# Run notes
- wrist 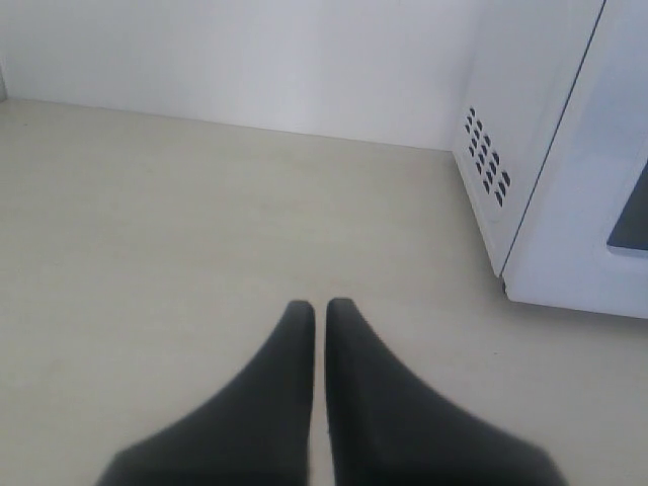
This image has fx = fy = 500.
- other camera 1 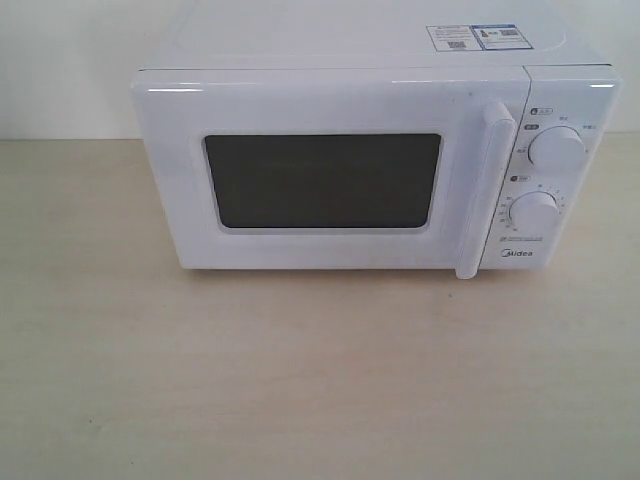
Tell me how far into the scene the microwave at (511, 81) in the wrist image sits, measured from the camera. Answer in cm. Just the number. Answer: 46.1
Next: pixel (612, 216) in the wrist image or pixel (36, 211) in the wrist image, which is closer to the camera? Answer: pixel (612, 216) in the wrist image
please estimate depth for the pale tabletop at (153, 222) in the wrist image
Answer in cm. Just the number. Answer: 47.5
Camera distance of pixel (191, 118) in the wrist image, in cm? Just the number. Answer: 67.7
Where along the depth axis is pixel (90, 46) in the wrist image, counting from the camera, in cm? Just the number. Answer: 62.8
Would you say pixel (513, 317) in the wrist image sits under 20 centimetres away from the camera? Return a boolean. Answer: False
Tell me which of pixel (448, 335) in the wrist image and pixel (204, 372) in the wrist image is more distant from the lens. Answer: pixel (448, 335) in the wrist image
